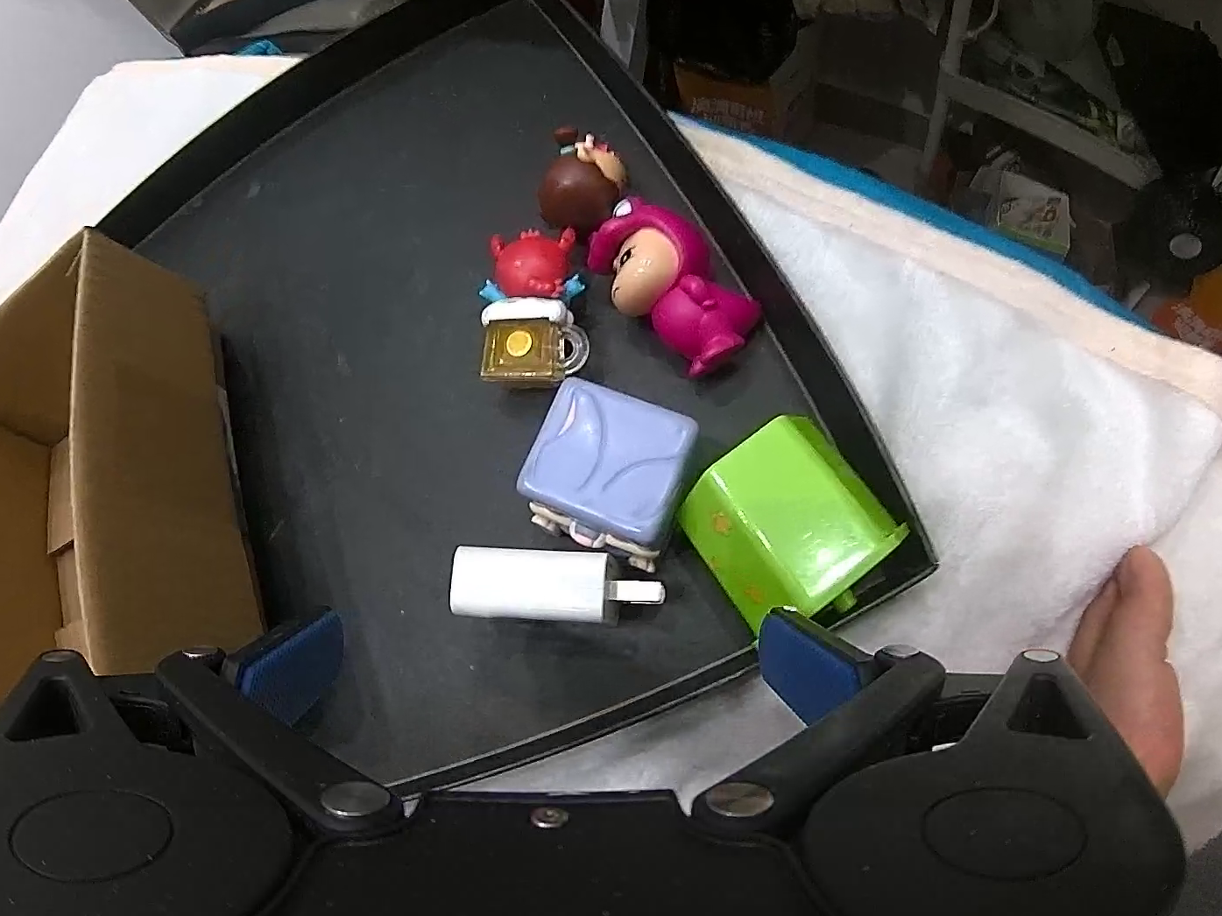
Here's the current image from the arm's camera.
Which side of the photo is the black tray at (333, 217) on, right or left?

left

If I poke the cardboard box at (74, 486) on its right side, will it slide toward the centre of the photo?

no

